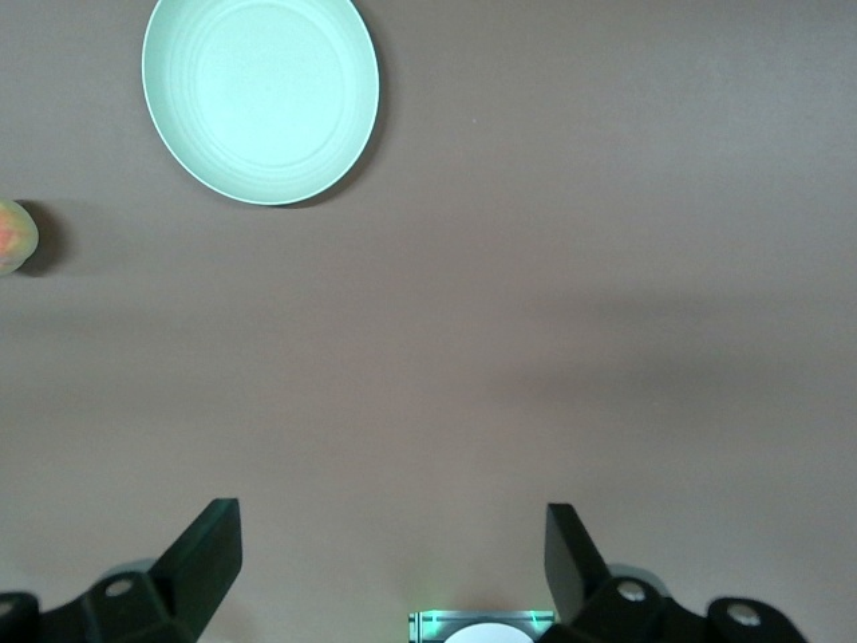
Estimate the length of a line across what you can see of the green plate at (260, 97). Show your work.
True size ≈ 22.6 cm
Edge pixels: (146, 103), (379, 103)
Size in the image = 379 − 146 = 233 px
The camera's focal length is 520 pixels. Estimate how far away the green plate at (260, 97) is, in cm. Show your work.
Depth = focal length × true size / size in the image = 520 × 22.6 / 233 = 50.4 cm
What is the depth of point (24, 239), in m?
0.522
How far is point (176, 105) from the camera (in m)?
0.510
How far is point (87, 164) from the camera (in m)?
0.538
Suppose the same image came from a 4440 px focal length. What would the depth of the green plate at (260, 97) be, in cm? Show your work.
Depth = focal length × true size / size in the image = 4440 × 22.6 / 233 = 430.7 cm
